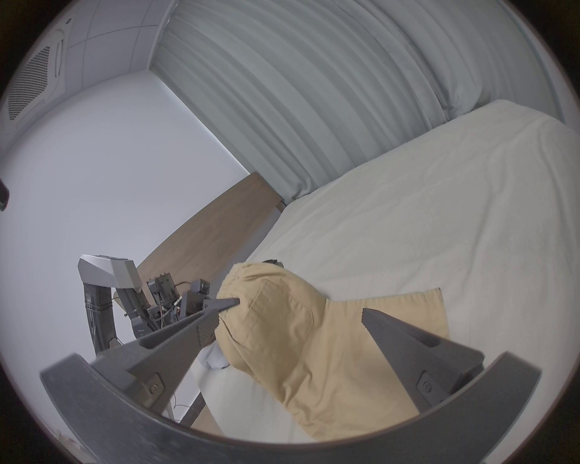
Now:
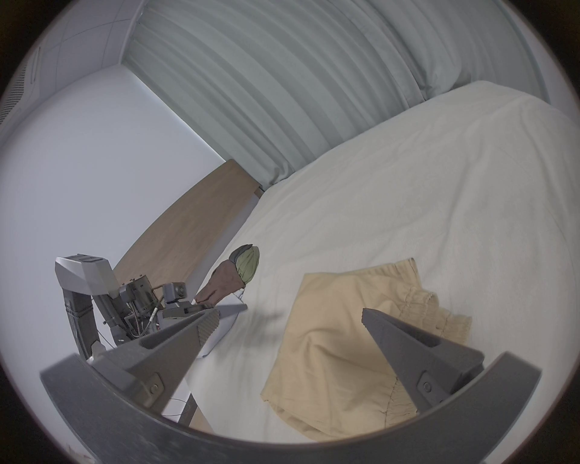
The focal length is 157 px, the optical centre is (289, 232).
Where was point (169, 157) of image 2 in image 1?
[195, 167]
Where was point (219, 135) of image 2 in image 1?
[245, 148]
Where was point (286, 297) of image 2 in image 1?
hidden
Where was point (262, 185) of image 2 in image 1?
[284, 200]
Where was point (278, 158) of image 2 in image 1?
[302, 174]
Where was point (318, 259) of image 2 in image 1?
[347, 282]
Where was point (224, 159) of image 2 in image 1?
[248, 172]
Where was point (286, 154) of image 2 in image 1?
[309, 171]
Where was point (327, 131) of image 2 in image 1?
[351, 149]
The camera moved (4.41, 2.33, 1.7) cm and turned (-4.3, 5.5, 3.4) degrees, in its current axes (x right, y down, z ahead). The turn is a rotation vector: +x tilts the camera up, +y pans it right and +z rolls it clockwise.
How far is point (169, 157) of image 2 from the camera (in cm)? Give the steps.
Match in image 1: (195, 167)
Lens distortion: too large to triangulate
Depth by eye ≈ 100.2 cm
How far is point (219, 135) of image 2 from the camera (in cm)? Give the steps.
Match in image 1: (245, 148)
Lens distortion: too large to triangulate
Depth by eye ≈ 117.5 cm
